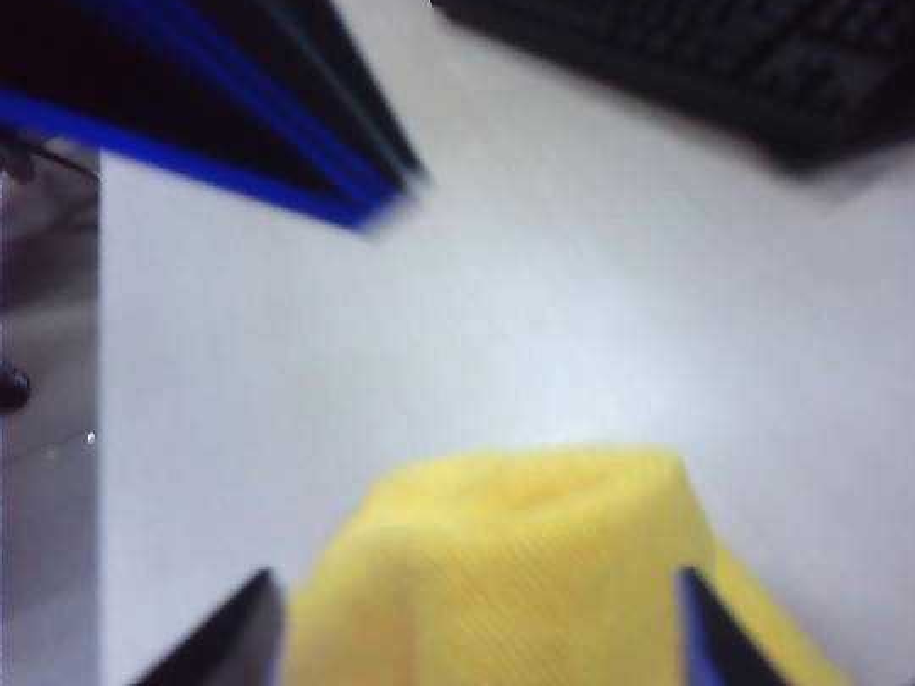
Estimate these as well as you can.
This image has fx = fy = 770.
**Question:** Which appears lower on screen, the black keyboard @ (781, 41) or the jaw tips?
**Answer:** The jaw tips are lower in the image.

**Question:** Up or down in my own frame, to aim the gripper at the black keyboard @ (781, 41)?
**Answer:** You'd move down.

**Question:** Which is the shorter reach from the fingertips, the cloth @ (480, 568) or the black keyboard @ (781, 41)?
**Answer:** It would be the cloth.

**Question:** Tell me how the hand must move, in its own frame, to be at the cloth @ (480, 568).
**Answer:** Shift 7 mm left, 59 mm down and 47 mm forward.

